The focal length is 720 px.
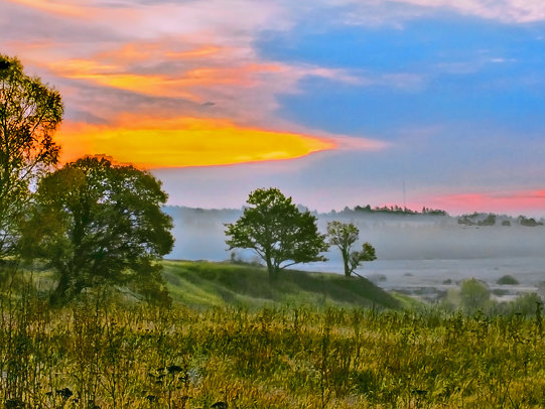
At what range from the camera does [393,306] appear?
239 feet

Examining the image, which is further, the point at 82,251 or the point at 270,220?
the point at 270,220

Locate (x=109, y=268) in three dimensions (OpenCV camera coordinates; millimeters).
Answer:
(-6753, 2645, 29251)

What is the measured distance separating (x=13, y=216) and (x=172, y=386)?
18527 mm

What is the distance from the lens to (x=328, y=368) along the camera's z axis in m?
10.6

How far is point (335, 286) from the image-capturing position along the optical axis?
2917 inches

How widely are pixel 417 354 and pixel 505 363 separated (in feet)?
4.87

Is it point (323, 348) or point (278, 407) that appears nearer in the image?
point (278, 407)

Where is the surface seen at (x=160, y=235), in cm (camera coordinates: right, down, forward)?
(-477, 131, 3025)

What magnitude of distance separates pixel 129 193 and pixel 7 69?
7.05 m

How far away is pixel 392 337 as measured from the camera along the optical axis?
578 inches

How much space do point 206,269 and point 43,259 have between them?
4029 cm

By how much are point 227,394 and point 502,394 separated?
4.02 meters

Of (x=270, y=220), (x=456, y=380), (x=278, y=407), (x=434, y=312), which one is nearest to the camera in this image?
(x=278, y=407)

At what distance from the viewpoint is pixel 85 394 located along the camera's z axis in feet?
26.9

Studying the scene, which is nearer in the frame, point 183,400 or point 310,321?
point 183,400

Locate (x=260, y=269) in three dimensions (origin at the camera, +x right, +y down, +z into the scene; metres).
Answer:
(-1.25, 6.37, 70.39)

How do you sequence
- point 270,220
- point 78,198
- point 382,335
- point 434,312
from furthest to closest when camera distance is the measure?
point 270,220
point 78,198
point 434,312
point 382,335

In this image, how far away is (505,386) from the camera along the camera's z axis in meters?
10.5

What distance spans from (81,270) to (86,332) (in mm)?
18800

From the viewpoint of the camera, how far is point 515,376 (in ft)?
38.2

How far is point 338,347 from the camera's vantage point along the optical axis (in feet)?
40.3

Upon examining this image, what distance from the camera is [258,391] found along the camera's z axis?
876 cm
